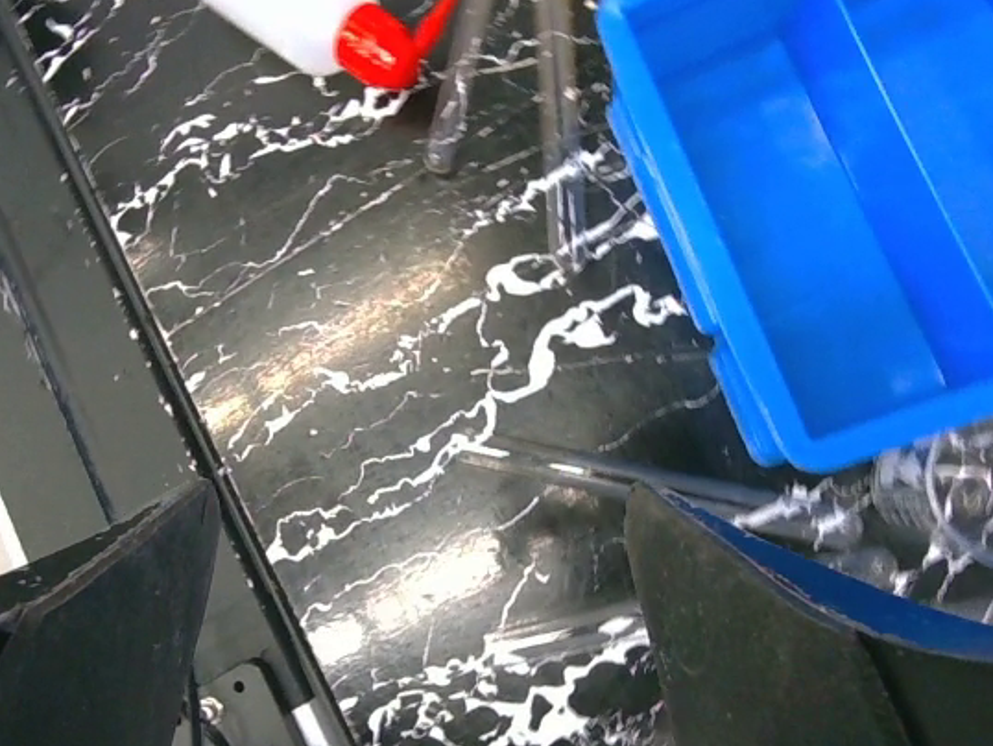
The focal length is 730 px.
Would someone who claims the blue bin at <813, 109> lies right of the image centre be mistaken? no
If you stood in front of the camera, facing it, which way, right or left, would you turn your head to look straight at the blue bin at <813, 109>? left
